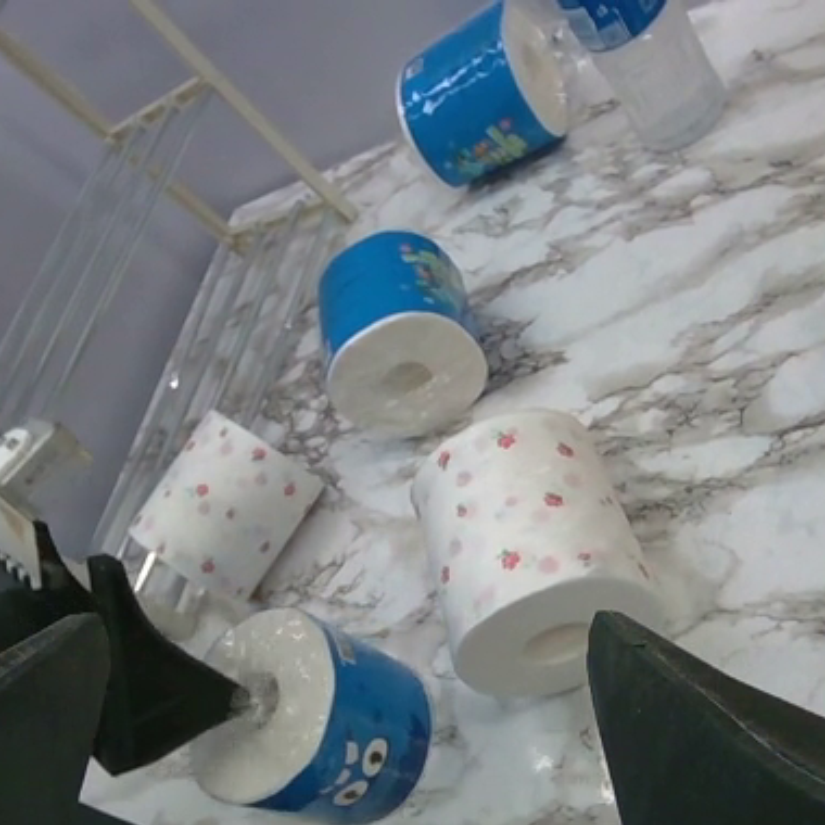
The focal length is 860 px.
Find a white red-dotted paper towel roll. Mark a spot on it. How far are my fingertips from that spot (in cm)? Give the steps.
Where the fingertips would meet: pixel (342, 638), depth: about 14.9 cm
White red-dotted paper towel roll: pixel (528, 532), depth: about 40.9 cm
Forward = object depth - fingertip depth = 40.9 - 14.9 = 26.0 cm
Right of the fingertips: about 7.9 cm
Down from the fingertips: about -1.6 cm
Distance = sqrt(forward^2 + right^2 + down^2) = sqrt(26.0^2 + 7.9^2 + (-1.6)^2) = 27.2 cm
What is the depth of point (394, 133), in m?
0.888
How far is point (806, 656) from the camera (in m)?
0.400
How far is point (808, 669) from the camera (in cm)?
39.7
